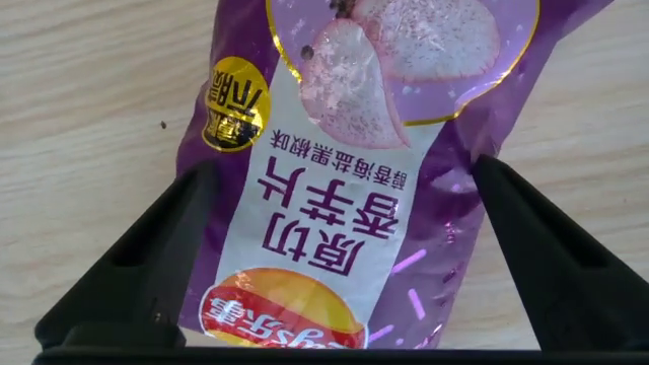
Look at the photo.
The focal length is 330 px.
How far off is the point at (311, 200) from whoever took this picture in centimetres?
12.4 centimetres
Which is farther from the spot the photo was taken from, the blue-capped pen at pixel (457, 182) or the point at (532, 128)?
There isn't a blue-capped pen in this view.
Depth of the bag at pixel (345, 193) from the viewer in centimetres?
12.4 centimetres
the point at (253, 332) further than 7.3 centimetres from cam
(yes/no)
Yes
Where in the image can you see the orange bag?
I can't answer that: there isn't an orange bag in the photo.
